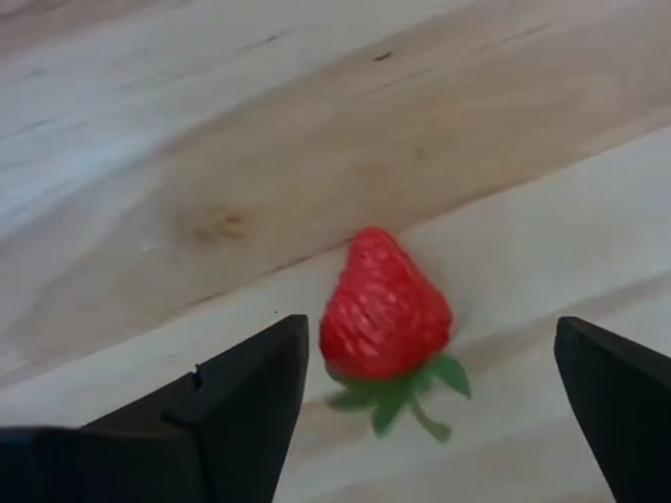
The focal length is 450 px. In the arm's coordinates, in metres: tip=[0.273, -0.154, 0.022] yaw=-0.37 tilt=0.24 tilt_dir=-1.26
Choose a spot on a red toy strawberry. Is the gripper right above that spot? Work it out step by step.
Red toy strawberry: pixel (382, 308)
Going straight down, the gripper lands at: (431, 325)
Offset right in the image ≈ -0.012 m
Offset up in the image ≈ 0.006 m
Image right, in the arm's axes = (cos(yaw), sin(yaw)) = (cos(-0.37), sin(-0.37)) = (0.932, -0.362)
Image up, in the arm's axes = (-sin(yaw), cos(yaw)) = (0.362, 0.932)
Move = offset right × image right + offset up × image up = -0.012 × (0.932, -0.362) + 0.006 × (0.362, 0.932) = (-0.009, 0.010) m
New position = tip + move = (0.273, -0.154) + (-0.009, 0.010) = (0.264, -0.144) m
Distance to move = √((-0.009)² + 0.010²) = 0.013 m
Lined up (within 0.02 m)? 0.013 < 0.02, so yes
